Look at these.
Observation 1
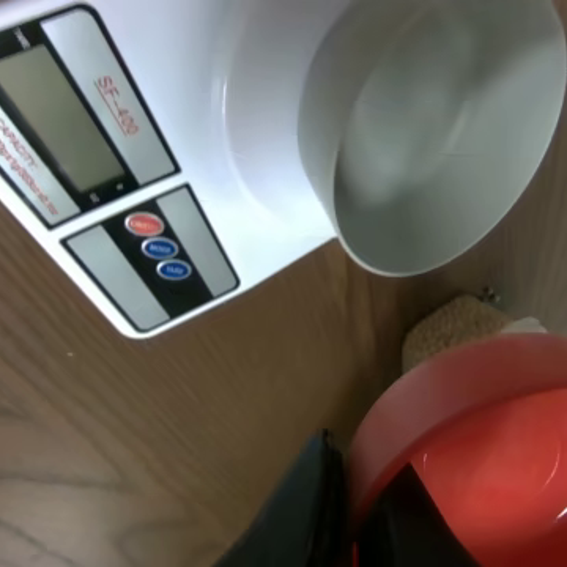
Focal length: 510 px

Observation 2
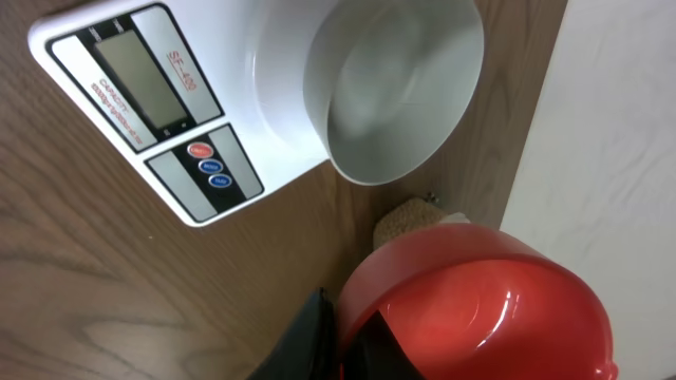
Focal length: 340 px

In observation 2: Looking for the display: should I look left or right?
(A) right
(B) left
(B)
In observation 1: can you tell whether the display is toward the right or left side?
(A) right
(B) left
(B)
